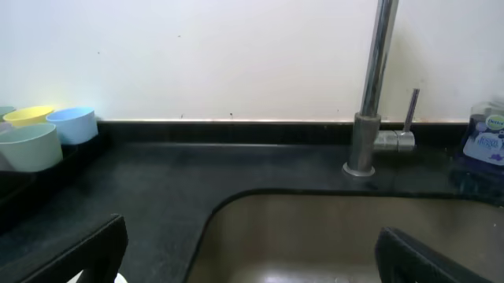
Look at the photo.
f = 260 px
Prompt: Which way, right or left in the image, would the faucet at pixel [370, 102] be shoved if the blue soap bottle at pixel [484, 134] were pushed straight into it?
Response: left

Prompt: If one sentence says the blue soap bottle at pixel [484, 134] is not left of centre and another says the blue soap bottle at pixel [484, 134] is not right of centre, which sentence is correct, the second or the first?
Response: the first

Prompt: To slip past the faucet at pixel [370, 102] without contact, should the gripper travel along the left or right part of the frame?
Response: left

